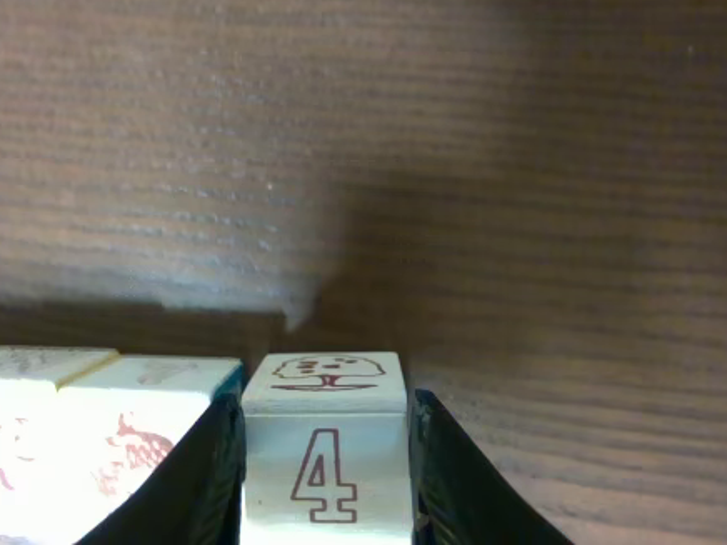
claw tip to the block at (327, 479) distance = 8 millimetres
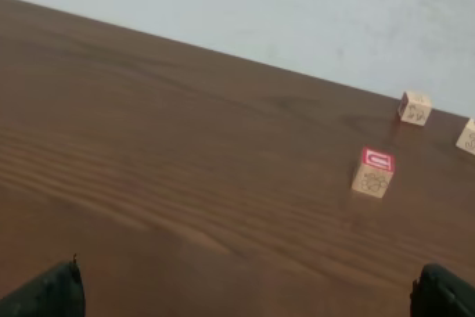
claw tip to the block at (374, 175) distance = 330 millimetres
